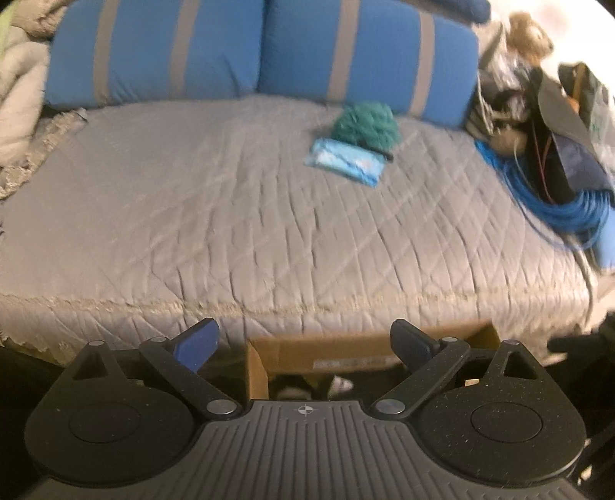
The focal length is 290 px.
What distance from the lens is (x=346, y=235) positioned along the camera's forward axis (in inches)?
13.36

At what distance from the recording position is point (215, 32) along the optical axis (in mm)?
466

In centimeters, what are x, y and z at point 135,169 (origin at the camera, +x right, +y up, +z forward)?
(-26.2, 13.3, 37.1)

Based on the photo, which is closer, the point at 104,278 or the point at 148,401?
the point at 148,401

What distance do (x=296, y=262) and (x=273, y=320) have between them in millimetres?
67

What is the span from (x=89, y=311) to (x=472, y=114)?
2.995ft

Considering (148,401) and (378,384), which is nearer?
(148,401)

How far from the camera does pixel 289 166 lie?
42.2cm

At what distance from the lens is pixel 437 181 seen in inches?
17.97

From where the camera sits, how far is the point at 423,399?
0.060 meters

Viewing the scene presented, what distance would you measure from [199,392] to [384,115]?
1.614 ft

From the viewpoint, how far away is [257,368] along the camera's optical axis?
0.761ft

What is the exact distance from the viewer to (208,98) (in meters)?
0.565

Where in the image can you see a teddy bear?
(530, 34)

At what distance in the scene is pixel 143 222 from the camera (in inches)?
12.03

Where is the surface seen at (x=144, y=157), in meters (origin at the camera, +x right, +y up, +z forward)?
(-0.260, 0.159, 0.392)

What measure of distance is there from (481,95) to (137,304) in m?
0.877
